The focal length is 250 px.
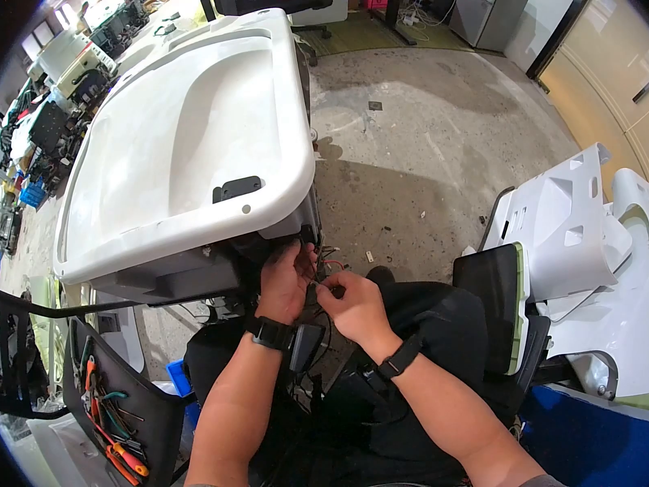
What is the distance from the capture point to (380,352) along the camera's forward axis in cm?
27.6

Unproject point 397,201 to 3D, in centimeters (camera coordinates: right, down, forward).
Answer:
(26.7, -15.7, 89.1)

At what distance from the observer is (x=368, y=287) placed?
311 millimetres

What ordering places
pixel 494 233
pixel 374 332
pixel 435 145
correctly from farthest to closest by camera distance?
pixel 435 145, pixel 494 233, pixel 374 332

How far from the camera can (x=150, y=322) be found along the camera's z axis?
0.791 m

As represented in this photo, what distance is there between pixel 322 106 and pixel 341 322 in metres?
1.031

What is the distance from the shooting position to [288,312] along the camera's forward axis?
320 millimetres

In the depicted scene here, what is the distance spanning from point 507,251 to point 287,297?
58.2 centimetres

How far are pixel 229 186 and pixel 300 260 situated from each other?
0.638 ft

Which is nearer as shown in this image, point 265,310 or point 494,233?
point 265,310

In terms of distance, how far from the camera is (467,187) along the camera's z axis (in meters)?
0.899

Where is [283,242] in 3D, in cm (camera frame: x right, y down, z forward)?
(-6.4, -0.1, 39.0)

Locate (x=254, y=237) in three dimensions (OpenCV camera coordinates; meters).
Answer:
(-0.093, -0.008, 0.322)

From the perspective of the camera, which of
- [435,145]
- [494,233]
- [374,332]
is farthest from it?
[435,145]

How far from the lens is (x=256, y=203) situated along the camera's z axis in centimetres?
19.7

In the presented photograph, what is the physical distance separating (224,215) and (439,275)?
0.803 metres

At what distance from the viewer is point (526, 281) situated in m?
0.487

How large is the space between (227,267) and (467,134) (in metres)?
1.159

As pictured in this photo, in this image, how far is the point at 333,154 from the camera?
0.953 metres

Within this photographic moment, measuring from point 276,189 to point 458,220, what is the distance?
860 millimetres

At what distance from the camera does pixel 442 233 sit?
2.792ft

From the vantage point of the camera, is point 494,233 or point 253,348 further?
point 494,233
